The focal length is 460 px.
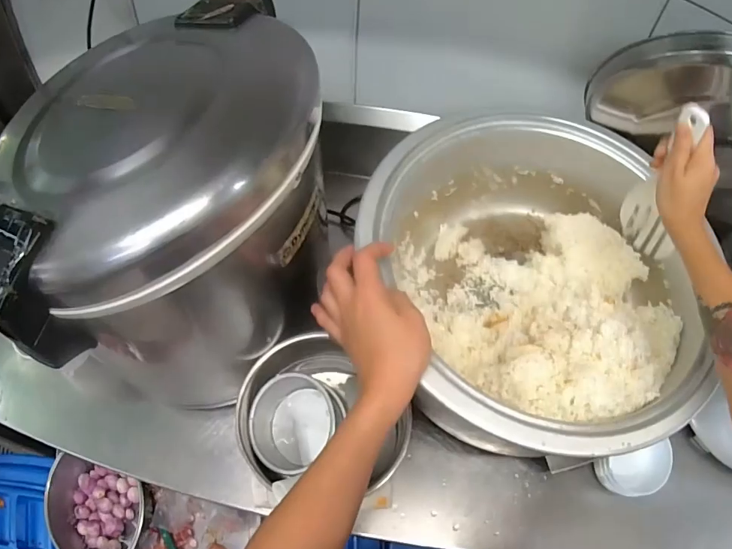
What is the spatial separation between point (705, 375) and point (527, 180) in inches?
14.56

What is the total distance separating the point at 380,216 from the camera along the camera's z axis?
474 mm

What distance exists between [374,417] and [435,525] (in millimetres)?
300

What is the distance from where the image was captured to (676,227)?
15.20 inches

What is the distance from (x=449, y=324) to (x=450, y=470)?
0.667 feet

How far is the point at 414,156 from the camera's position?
504 mm

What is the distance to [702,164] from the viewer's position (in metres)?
0.368

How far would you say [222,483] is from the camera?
1.847 feet

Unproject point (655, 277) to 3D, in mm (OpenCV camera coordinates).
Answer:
(387, -10, 539)

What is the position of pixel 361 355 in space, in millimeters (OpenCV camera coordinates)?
(-4, 65, 372)

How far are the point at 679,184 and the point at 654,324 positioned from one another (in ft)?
0.642

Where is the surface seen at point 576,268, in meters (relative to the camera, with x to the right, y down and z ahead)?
(0.277, -0.015, 0.573)

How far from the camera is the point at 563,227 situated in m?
0.582

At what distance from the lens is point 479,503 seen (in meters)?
0.547

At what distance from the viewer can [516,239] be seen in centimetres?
63.8

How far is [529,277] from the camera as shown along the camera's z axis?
1.834ft
